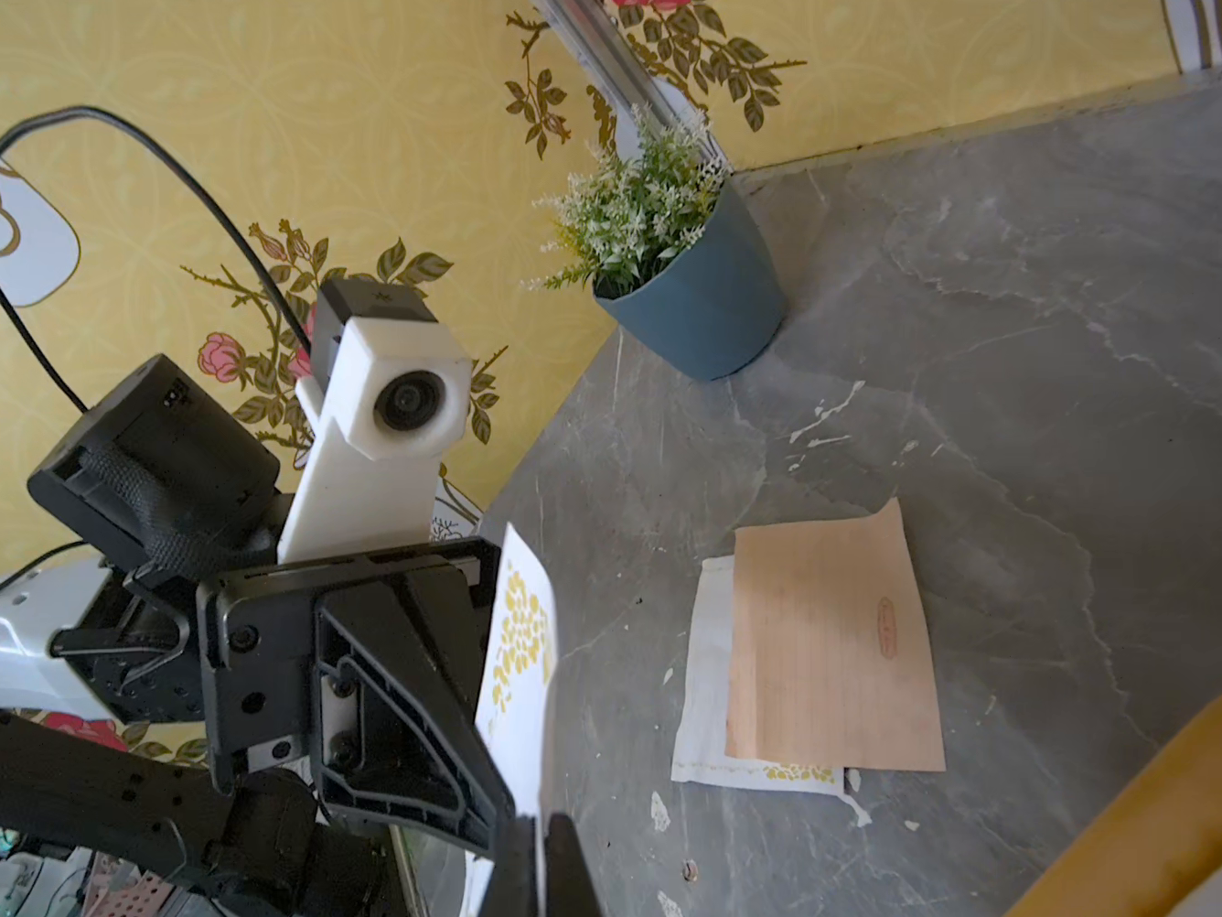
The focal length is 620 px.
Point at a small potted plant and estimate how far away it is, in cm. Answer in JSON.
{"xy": [657, 231], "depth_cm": 44.7}
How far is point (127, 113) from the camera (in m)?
0.58
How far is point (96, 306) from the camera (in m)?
0.60
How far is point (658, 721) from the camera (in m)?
0.40
